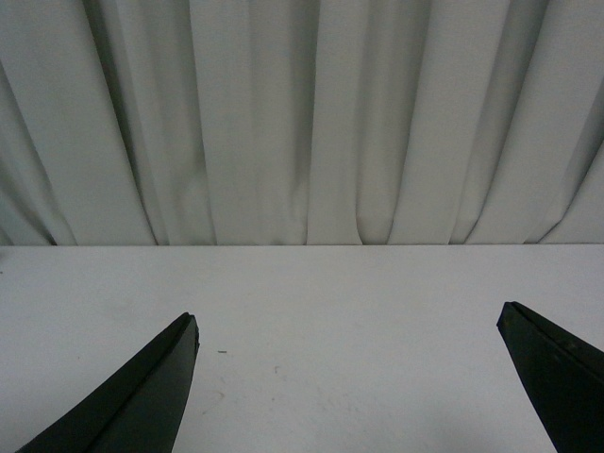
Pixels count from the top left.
Which has the lower depth value, the point at x=403, y=414 or the point at x=286, y=256? -> point at x=403, y=414
Tell me the distance from the viewpoint to the point at x=124, y=336. Report lengths in centimetres. Digits only. -> 43.3
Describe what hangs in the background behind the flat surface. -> A pale grey pleated curtain
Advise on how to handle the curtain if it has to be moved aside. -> Pinch a fold of the fabric gently and draw it sideways slowly so that it doesn't snag or tear.
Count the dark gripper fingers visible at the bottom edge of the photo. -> Two
What distance separates the point at x=379, y=47 from the white table @ x=358, y=311, in centimetres? Digits only. -> 31.6
Tell me the distance from the camera to the white table @ x=358, y=311. Report lengths in centimetres. Digits only. -> 46.5
